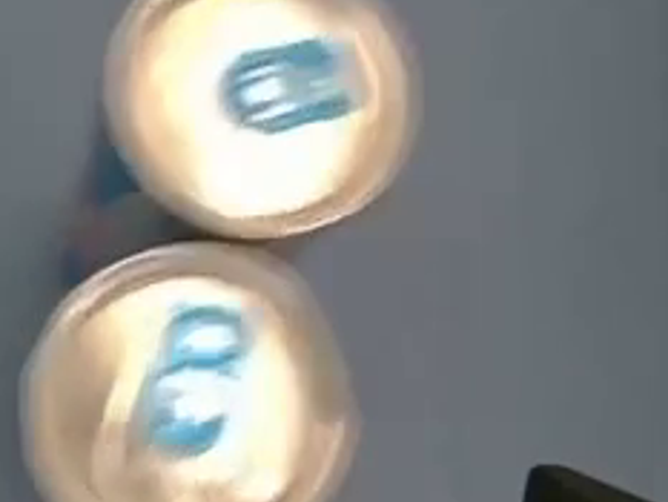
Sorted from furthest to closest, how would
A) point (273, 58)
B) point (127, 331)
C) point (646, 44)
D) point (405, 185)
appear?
1. point (646, 44)
2. point (405, 185)
3. point (273, 58)
4. point (127, 331)

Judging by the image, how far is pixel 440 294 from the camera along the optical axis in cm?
31.8

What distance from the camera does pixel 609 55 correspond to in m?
0.363

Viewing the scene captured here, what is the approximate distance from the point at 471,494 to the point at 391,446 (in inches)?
1.19

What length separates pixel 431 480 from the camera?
301 millimetres

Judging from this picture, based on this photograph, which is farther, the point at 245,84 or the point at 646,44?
the point at 646,44

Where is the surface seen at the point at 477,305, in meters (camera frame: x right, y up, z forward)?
(0.045, -0.019, 0.322)

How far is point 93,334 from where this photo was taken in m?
0.142

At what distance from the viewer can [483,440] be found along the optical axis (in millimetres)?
311

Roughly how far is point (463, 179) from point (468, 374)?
6.5 cm

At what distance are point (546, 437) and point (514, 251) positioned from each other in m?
0.062

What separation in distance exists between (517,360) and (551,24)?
12.0 cm

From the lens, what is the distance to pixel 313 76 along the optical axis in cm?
16.6

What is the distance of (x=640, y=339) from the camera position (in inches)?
13.37

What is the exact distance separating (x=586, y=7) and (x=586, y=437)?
152 millimetres

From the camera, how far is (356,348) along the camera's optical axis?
30.3cm

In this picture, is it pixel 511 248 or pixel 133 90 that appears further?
pixel 511 248

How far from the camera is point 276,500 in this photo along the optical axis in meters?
0.146

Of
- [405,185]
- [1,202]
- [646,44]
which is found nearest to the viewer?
[1,202]

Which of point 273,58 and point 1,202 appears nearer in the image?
point 273,58

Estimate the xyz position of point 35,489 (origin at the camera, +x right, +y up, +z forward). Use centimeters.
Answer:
(-8.7, -7.0, 25.7)

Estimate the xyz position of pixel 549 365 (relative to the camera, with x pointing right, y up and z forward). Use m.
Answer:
(0.068, -0.039, 0.325)

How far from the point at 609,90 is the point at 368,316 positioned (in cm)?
12.3
